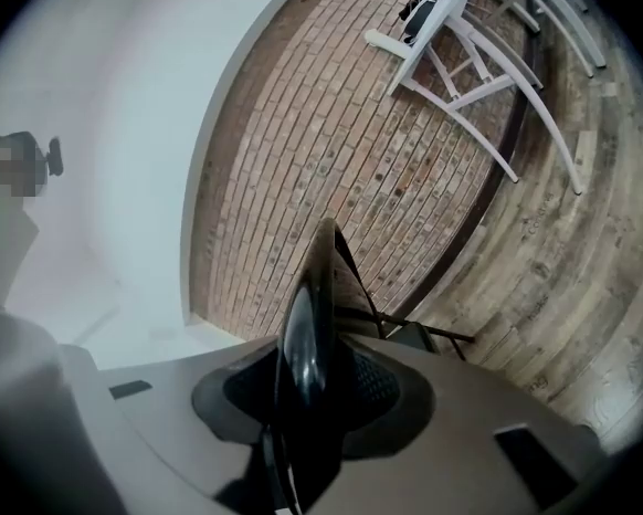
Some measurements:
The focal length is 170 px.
Q1. Which is more close to camera, pixel <211, 328> or pixel <379, 191>? Reply in plain English.
A1. I'd say pixel <379, 191>.

Q2. How far off is pixel <270, 139> from whoever took this picture in inches? Reply in plain English.
A2. Looks like 24.5 in.

Q3. Say the depth of pixel <390, 251>. I need it in inches. Reply in plain English.
A3. Around 31.2 in.

Q4. Depth-wise, how much farther is pixel <217, 261> than pixel <392, 226> in inches? Reply in plain English.
A4. Estimated 6.7 in.

Q5. Camera distance of pixel <420, 231> in inches? Reply in plain English.
A5. The camera is 29.0 in from pixel <420, 231>.

